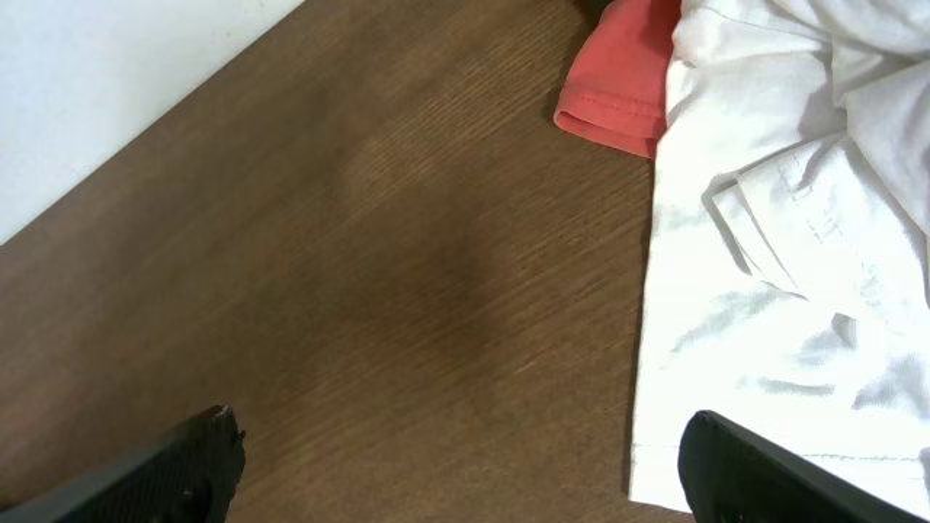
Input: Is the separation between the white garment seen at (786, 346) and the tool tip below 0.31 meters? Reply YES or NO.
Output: YES
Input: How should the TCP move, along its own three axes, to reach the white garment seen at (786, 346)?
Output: right by 0.118 meters, down by 0.028 meters and forward by 0.071 meters
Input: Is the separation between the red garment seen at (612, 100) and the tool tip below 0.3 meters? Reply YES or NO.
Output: YES
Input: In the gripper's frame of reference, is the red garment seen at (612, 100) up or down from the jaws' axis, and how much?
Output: up by 0.049 meters
